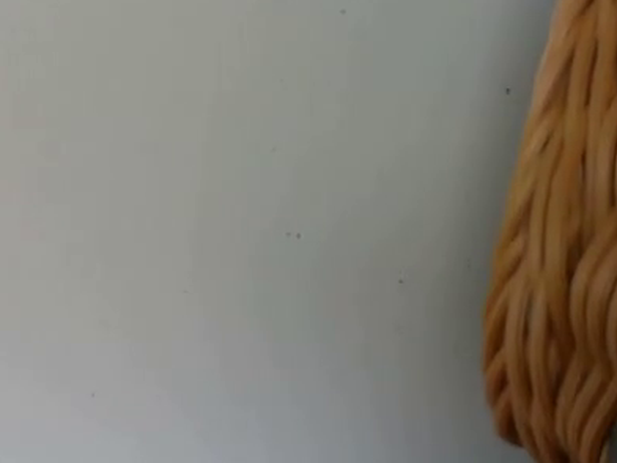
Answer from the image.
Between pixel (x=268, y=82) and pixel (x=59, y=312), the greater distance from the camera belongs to pixel (x=268, y=82).
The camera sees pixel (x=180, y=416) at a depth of 8.4 inches.
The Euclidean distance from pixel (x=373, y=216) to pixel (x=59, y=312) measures 3.3 inches.
